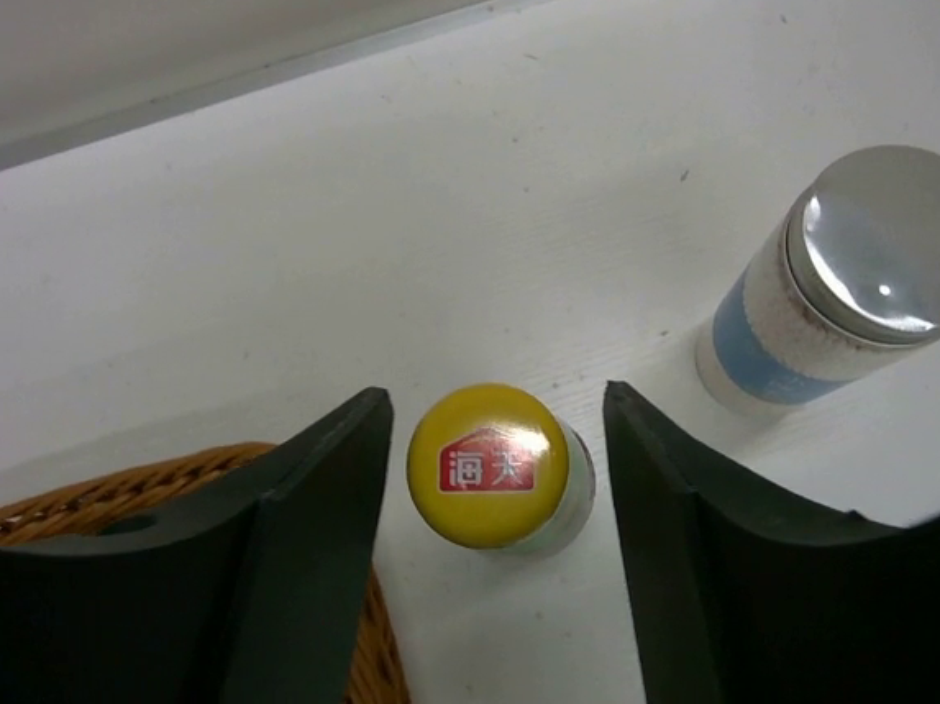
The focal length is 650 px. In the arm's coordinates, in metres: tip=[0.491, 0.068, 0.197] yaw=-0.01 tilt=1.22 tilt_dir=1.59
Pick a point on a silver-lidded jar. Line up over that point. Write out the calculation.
Silver-lidded jar: pixel (888, 256)
Spot straight below the gripper: (496, 399)
Error right in the image ≈ 0.107 m
Error up in the image ≈ 0.042 m
Image right, in the arm's axes = (cos(yaw), sin(yaw)) = (cos(-0.01), sin(-0.01)) = (1.000, -0.010)
Image up, in the arm's axes = (-sin(yaw), cos(yaw)) = (0.010, 1.000)
Move = error right × image right + error up × image up = 0.107 × (1.000, -0.010) + 0.042 × (0.010, 1.000) = (0.107, 0.041) m
Goal = tip + move = (0.491, 0.068) + (0.107, 0.041) = (0.598, 0.109) m
Distance to move = √(0.107² + 0.041²) = 0.115 m
Lined up before moving (within 0.02 m)? 0.115 ≥ 0.02, so no
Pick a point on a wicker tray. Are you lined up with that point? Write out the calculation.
Wicker tray: pixel (82, 507)
Spot straight below the gripper: (496, 399)
Error right in the image ≈ -0.185 m
Error up in the image ≈ -0.016 m
Image right, in the arm's axes = (cos(yaw), sin(yaw)) = (cos(-0.01), sin(-0.01)) = (1.000, -0.010)
Image up, in the arm's axes = (-sin(yaw), cos(yaw)) = (0.010, 1.000)
Move = error right × image right + error up × image up = -0.185 × (1.000, -0.010) + (-0.016) × (0.010, 1.000) = (-0.185, -0.014) m
Goal = tip + move = (0.491, 0.068) + (-0.185, -0.014) = (0.306, 0.054) m
Distance to move = √((-0.185)² + (-0.014)²) = 0.186 m
Lined up (within 0.02 m)? 0.186 ≥ 0.02, so no
